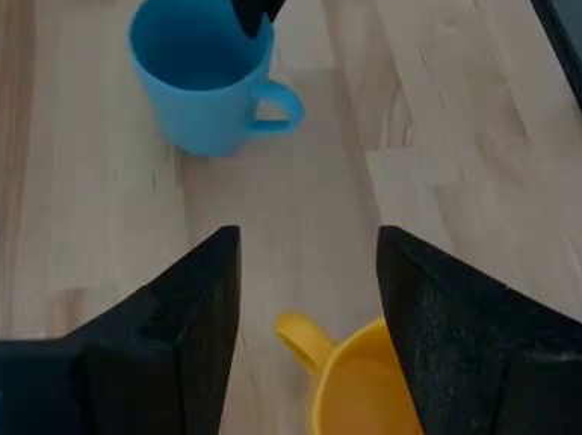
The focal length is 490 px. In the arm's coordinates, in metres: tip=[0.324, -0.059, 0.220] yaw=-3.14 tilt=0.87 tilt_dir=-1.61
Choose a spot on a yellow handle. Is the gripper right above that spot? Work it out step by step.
Yellow handle: pixel (307, 342)
Where the gripper would land: (271, 378)
Error right in the picture ~ 0.014 m
Error up in the picture ~ 0.007 m
Picture right, in the arm's axes = (cos(yaw), sin(yaw)) = (cos(-3.14), sin(-3.14)) = (-1.000, -0.002)
Picture up, in the arm's axes = (-sin(yaw), cos(yaw)) = (0.002, -1.000)
Move = error right * picture right + error up * picture up = 0.014 * (-1.000, -0.002) + 0.007 * (0.002, -1.000) = (-0.014, -0.007) m
Target = tip + move = (0.324, -0.059) + (-0.014, -0.007) = (0.310, -0.066) m
Distance to move = sqrt((-0.014)**2 + (-0.007)**2) = 0.016 m
Lined up (within 0.02 m)? 0.016 < 0.02, so yes
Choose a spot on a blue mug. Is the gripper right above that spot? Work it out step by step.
Blue mug: pixel (203, 64)
Where the gripper would land: (271, 378)
Error right in the picture ~ -0.052 m
Error up in the picture ~ 0.200 m
Picture right, in the arm's axes = (cos(yaw), sin(yaw)) = (cos(-3.14), sin(-3.14)) = (-1.000, -0.002)
Picture up, in the arm's axes = (-sin(yaw), cos(yaw)) = (0.002, -1.000)
Move = error right * picture right + error up * picture up = -0.052 * (-1.000, -0.002) + 0.200 * (0.002, -1.000) = (0.052, -0.200) m
Target = tip + move = (0.324, -0.059) + (0.052, -0.200) = (0.376, -0.259) m
Distance to move = sqrt(0.052**2 + (-0.200)**2) = 0.207 m
Lined up (within 0.02 m)? 0.207 >= 0.02, so no
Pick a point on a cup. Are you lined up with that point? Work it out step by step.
Cup: pixel (362, 405)
Where the gripper would land: (271, 378)
Error right in the picture ~ 0.056 m
Error up in the picture ~ -0.016 m
Picture right, in the arm's axes = (cos(yaw), sin(yaw)) = (cos(-3.14), sin(-3.14)) = (-1.000, -0.002)
Picture up, in the arm's axes = (-sin(yaw), cos(yaw)) = (0.002, -1.000)
Move = error right * picture right + error up * picture up = 0.056 * (-1.000, -0.002) + (-0.016) * (0.002, -1.000) = (-0.056, 0.016) m
Target = tip + move = (0.324, -0.059) + (-0.056, 0.016) = (0.268, -0.043) m
Distance to move = sqrt((-0.056)**2 + 0.016**2) = 0.058 m
Lined up (within 0.02 m)? 0.058 >= 0.02, so no
